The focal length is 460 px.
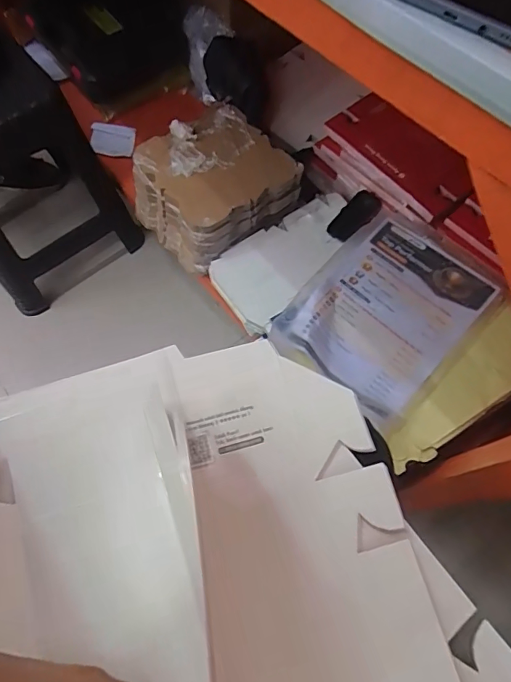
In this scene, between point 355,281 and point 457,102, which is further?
point 355,281

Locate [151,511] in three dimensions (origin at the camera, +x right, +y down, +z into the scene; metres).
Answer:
(-0.082, 0.131, 0.365)

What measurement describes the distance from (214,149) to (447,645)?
0.840m

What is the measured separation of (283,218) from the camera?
0.928 metres

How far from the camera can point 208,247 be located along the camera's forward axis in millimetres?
843

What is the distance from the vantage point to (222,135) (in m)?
0.905

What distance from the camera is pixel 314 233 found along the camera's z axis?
0.907m

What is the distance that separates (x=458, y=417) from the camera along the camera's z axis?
684mm

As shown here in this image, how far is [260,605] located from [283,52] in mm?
1180

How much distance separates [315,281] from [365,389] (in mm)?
185

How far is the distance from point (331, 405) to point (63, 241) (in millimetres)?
824

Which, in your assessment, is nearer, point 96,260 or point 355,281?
point 355,281

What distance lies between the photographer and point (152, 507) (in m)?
0.365

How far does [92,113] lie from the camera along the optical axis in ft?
3.463

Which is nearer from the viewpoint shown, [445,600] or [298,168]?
[445,600]

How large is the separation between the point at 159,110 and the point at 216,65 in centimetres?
18.3

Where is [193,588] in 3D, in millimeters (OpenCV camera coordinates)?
(-49, 188, 367)

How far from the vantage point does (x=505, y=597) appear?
3.084ft

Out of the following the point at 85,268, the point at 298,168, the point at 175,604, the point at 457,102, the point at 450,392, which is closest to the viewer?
the point at 457,102

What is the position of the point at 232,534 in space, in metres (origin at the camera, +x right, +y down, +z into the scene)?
(-0.020, 0.150, 0.376)

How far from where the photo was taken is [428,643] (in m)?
0.370

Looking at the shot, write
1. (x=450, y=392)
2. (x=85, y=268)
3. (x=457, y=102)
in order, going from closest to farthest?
(x=457, y=102) → (x=450, y=392) → (x=85, y=268)

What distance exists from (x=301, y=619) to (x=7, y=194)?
129.0cm
